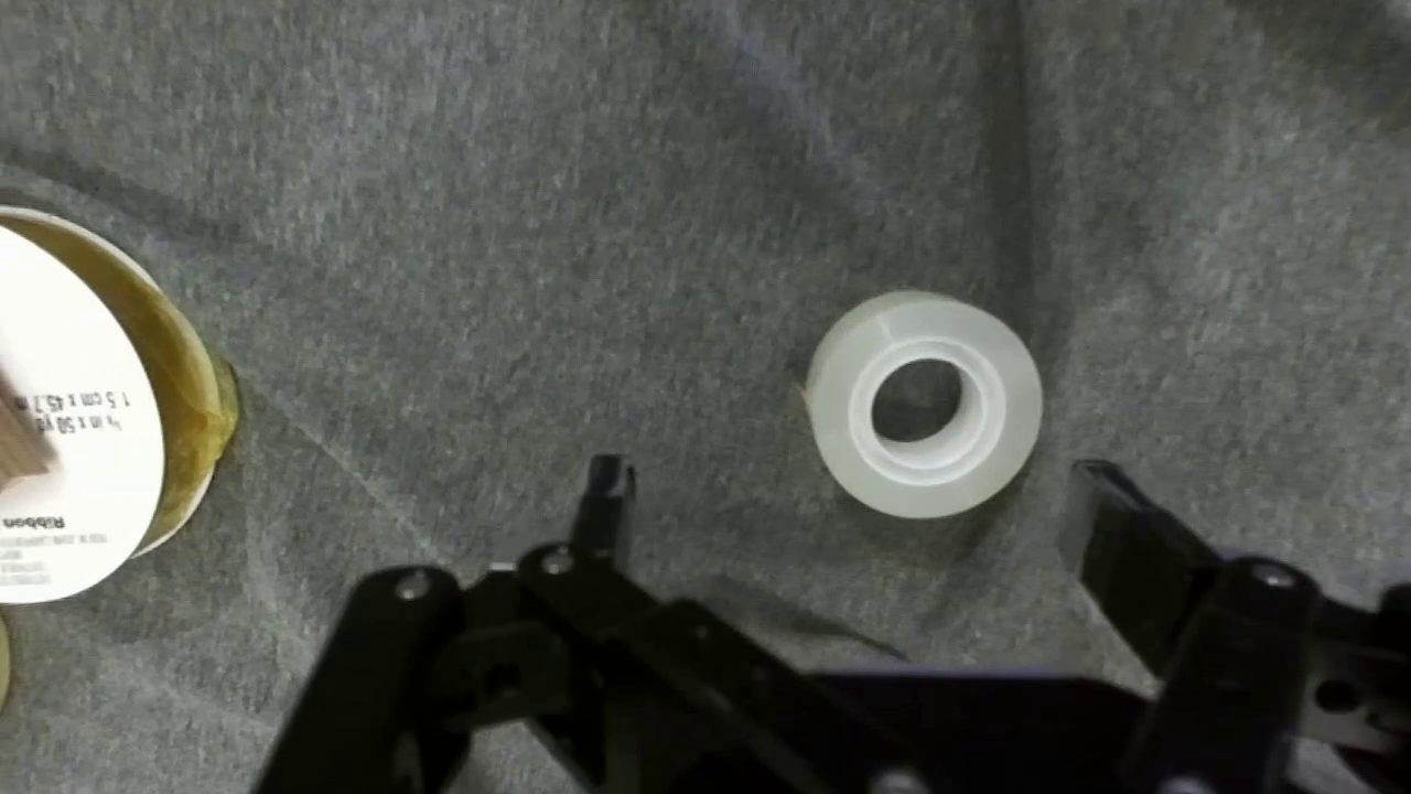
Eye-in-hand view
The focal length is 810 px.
The white tape has a width of 5.8 cm.
Along the camera's viewing axis, the white tape is 20.2 cm out.
